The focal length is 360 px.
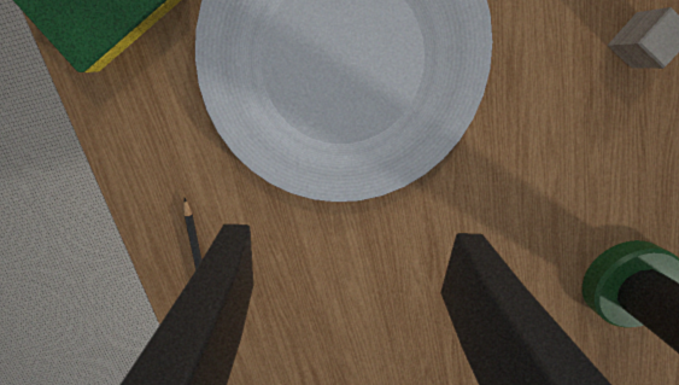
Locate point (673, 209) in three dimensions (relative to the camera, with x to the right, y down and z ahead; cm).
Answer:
(32.0, 1.5, 38.0)

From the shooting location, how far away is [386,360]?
411mm

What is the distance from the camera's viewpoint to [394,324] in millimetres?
396

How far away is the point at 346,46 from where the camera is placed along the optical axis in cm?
29.2

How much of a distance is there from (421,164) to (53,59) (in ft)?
1.05

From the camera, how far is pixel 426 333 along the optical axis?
404 millimetres

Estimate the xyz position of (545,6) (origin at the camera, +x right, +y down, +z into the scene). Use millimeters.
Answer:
(165, -152, 302)

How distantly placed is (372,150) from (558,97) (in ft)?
0.56

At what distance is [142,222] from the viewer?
1.080 feet

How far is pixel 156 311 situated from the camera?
363mm

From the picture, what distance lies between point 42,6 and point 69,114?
0.09m

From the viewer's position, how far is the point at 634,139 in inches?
13.81

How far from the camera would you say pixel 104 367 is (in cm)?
125.7
